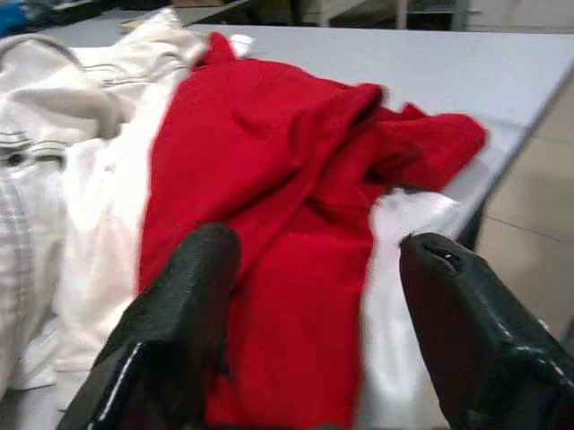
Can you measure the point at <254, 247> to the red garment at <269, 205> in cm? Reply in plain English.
The distance is about 2.1 centimetres.
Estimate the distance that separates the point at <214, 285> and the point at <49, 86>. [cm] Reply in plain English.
Around 21.4 centimetres, point to point.
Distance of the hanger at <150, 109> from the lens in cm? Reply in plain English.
I can't see the hanger here.
